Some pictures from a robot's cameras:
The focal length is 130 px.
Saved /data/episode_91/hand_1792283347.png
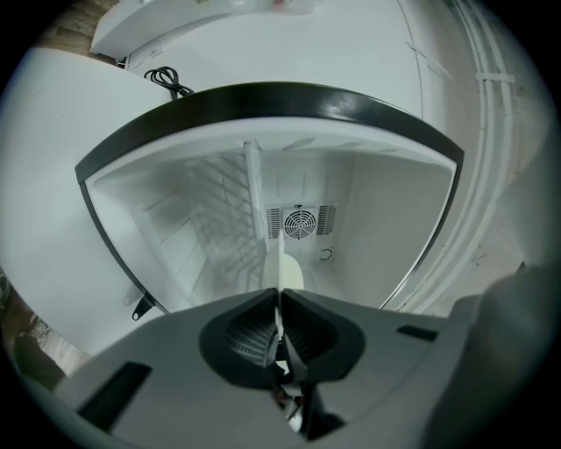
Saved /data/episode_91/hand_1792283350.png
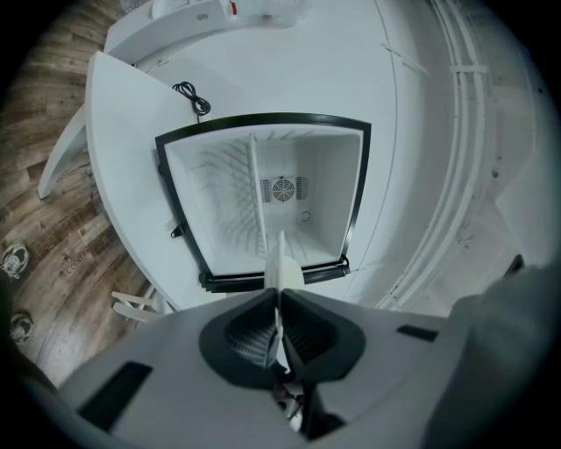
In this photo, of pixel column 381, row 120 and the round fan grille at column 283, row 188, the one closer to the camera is the round fan grille at column 283, row 188.
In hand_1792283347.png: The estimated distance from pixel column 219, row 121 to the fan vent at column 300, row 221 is 28 centimetres.
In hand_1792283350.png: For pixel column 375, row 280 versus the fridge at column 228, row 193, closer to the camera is the fridge at column 228, row 193.
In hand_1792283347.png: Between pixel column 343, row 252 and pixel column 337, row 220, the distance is 10 centimetres.
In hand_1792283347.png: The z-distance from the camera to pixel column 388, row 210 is 20 centimetres.
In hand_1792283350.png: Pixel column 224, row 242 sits 48 centimetres from the camera.
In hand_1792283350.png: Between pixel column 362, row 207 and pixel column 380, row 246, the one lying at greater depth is pixel column 380, row 246.
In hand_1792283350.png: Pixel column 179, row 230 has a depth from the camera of 28 centimetres.
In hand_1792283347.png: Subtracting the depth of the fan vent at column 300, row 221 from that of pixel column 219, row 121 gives -26 centimetres.
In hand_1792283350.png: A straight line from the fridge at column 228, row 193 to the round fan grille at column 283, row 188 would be 20 centimetres long.
